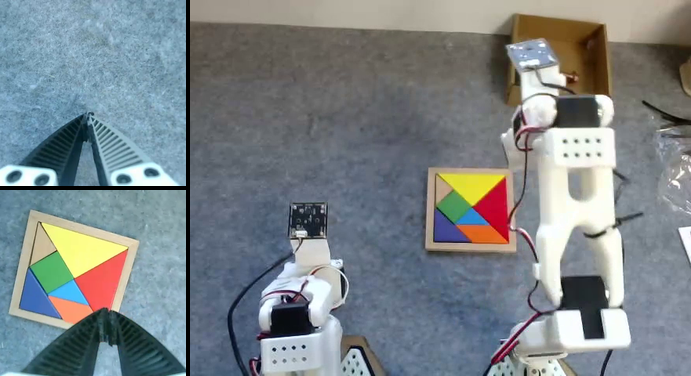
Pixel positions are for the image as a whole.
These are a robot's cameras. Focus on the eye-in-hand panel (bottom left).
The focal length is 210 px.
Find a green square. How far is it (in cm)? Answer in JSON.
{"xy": [51, 271], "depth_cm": 23.1}
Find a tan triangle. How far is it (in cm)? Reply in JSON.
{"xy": [41, 246], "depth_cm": 22.9}
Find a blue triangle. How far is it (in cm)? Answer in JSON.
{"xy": [36, 298], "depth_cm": 23.6}
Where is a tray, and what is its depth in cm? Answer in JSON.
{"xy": [127, 267], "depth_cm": 23.4}
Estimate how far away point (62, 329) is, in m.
0.25
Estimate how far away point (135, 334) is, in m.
0.10
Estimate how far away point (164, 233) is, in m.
0.24
